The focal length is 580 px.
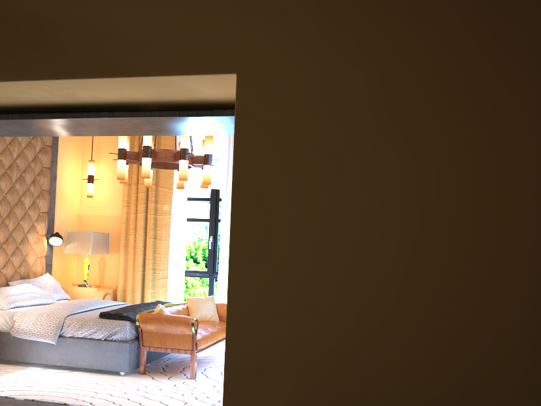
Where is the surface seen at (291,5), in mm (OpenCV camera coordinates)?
(106, -999, 2998)

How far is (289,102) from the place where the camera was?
296 cm

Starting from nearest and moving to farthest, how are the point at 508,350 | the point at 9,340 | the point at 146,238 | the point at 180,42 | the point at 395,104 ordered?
the point at 508,350, the point at 395,104, the point at 180,42, the point at 9,340, the point at 146,238

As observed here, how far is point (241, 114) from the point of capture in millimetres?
3005

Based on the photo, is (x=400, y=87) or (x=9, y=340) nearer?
(x=400, y=87)

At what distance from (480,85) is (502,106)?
0.46 ft

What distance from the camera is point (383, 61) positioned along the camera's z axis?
9.44 ft

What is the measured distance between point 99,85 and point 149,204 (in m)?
4.76

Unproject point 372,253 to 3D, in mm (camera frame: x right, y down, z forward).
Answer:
(493, 244, 2808)

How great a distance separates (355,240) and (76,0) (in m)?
2.04

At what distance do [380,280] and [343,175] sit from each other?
0.54 meters

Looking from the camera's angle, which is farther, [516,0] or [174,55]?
[174,55]

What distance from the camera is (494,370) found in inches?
104

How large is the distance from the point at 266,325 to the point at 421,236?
2.86 feet

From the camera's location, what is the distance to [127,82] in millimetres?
3242

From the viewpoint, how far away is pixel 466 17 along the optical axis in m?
2.82

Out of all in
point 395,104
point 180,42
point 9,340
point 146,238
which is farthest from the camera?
point 146,238

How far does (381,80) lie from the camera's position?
2.87 metres

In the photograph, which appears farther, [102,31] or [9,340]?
[9,340]

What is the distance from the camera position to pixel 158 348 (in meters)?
5.60

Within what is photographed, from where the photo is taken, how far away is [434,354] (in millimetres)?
2708

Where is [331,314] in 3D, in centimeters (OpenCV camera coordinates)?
(30, 54, 282)

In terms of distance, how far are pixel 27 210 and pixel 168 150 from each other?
241cm
